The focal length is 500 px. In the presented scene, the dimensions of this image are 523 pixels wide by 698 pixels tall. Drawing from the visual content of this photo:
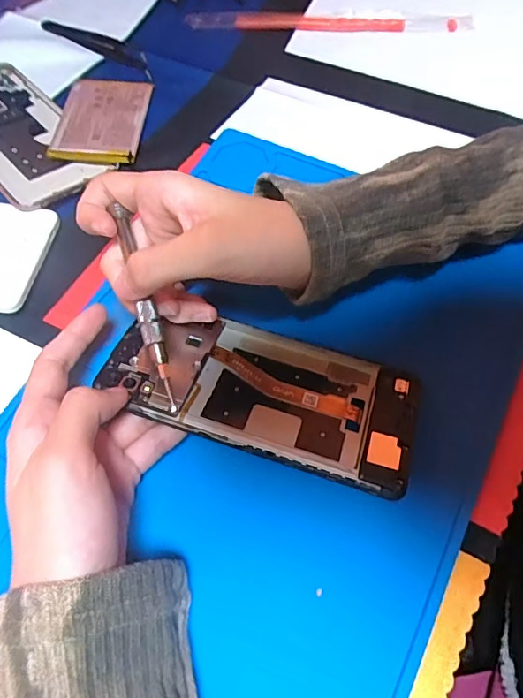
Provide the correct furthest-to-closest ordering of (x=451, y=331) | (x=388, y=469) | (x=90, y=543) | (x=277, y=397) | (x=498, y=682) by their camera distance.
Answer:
(x=498, y=682), (x=451, y=331), (x=277, y=397), (x=388, y=469), (x=90, y=543)

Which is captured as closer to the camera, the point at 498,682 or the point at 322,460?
the point at 322,460

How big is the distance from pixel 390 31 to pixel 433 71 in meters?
0.07

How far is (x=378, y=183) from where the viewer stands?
0.24 m

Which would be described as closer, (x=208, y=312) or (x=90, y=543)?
(x=90, y=543)

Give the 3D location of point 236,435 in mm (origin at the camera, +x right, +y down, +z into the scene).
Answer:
(-11, 39, 225)

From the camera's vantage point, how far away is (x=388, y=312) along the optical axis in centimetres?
27.6

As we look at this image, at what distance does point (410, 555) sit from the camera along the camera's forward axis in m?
0.23

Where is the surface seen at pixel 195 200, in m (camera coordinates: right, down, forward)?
(-0.029, -0.066, 0.221)

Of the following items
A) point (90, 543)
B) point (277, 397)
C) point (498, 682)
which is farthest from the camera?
point (498, 682)

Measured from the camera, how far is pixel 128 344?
250mm

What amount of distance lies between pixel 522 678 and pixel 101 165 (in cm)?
44.0

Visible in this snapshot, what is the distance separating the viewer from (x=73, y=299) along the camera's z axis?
29.1cm

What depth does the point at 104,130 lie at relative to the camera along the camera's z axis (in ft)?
1.12

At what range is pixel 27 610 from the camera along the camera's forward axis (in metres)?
0.16

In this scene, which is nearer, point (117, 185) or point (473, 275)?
point (117, 185)

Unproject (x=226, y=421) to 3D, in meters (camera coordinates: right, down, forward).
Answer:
(-0.016, 0.034, 0.232)

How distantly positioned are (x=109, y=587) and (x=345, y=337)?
16.5cm

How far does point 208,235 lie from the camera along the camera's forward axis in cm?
21.0

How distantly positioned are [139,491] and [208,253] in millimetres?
117

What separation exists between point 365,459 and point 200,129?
0.26m

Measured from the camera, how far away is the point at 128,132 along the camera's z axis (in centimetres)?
34.3

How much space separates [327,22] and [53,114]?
0.724 ft
